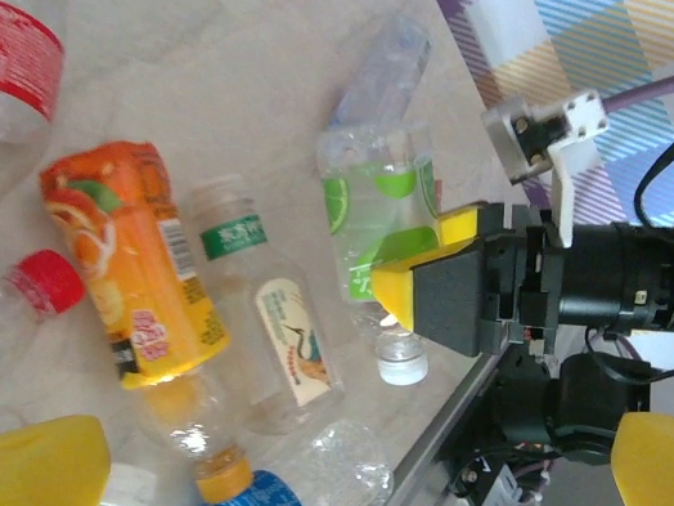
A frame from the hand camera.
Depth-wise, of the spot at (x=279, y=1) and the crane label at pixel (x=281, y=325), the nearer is the crane label at pixel (x=281, y=325).
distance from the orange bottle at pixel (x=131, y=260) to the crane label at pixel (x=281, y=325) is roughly 9.3 cm
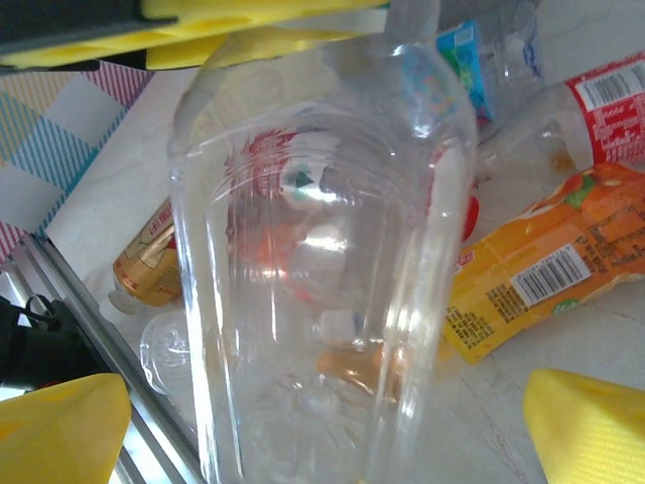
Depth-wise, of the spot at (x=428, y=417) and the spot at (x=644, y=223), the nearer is the spot at (x=644, y=223).
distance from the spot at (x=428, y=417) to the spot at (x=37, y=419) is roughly 23.1 cm
